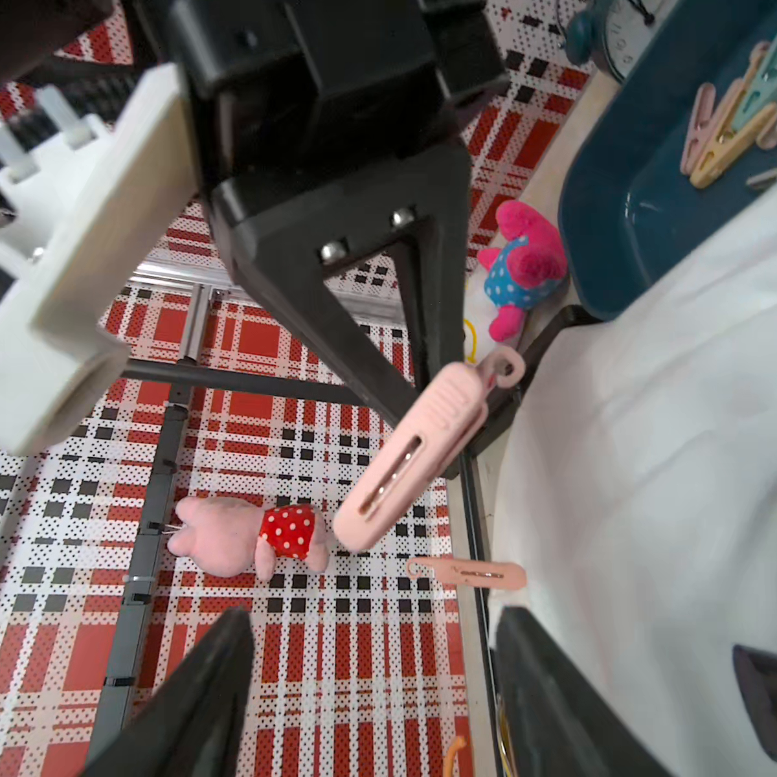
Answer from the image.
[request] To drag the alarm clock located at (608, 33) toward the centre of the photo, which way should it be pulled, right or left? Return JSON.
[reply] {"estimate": "left"}
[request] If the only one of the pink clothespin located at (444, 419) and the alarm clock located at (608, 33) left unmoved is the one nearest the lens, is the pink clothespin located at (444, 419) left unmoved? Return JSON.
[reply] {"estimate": "yes"}
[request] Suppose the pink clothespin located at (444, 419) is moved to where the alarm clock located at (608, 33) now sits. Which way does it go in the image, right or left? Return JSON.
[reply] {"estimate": "right"}
